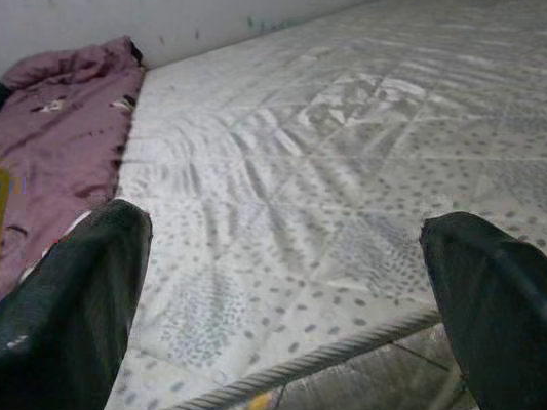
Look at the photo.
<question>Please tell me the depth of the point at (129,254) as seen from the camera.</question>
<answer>approximately 85mm</answer>
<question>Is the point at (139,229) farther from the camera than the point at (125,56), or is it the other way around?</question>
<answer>the point at (125,56)</answer>
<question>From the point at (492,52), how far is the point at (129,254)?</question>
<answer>approximately 764mm</answer>
